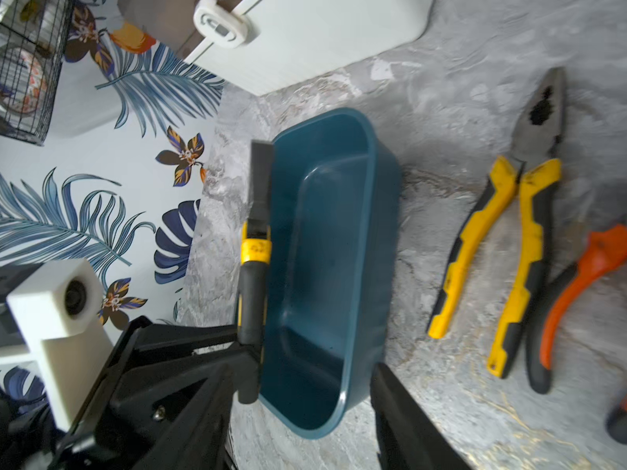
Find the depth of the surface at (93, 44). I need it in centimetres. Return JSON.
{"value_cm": 50.0}
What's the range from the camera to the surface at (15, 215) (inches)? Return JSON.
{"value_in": 17.6}
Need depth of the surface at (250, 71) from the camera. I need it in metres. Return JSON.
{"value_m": 0.372}
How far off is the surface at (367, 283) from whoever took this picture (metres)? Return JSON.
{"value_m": 0.189}
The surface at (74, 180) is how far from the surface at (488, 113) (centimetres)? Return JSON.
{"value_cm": 67.1}
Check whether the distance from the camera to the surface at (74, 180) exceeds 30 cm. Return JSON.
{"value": true}
